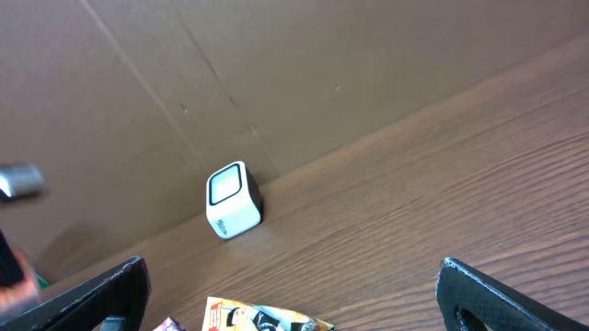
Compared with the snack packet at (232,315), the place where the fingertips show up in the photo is higher.
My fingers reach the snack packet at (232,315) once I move 57 millimetres to the left, 178 millimetres down and 125 millimetres forward.
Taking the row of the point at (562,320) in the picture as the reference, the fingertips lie above it.
